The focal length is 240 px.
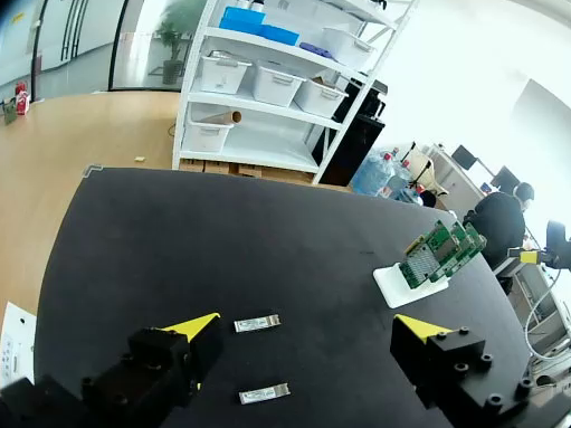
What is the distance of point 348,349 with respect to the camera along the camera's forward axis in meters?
0.27

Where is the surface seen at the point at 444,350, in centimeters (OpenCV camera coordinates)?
(5.1, 4.4, 5.4)

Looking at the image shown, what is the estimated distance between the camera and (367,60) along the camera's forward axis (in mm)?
1311

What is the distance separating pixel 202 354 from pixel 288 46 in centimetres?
146.2

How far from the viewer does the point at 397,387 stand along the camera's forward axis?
0.24 metres

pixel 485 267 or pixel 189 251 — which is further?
pixel 485 267

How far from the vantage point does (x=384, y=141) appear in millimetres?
2394

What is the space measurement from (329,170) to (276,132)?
571 millimetres

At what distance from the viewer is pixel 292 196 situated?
471 millimetres

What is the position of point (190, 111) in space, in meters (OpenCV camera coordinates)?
(-0.626, -0.674, 1.343)

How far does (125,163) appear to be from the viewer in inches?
53.67

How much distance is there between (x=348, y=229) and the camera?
1.513ft

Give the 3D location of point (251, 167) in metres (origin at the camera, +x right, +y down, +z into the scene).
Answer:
(-0.254, -0.354, 1.738)

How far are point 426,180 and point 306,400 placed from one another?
2.36 meters

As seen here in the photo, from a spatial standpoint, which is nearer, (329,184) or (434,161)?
(329,184)

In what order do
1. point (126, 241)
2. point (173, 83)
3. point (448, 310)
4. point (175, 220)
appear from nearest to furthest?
1. point (126, 241)
2. point (175, 220)
3. point (448, 310)
4. point (173, 83)

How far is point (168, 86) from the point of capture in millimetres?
2504

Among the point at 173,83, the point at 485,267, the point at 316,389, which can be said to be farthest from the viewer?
the point at 173,83

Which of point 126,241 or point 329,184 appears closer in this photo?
point 126,241

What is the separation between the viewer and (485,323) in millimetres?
396

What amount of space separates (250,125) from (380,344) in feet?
6.21

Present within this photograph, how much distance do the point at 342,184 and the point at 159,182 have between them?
6.371 feet

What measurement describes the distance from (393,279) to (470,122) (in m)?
3.35
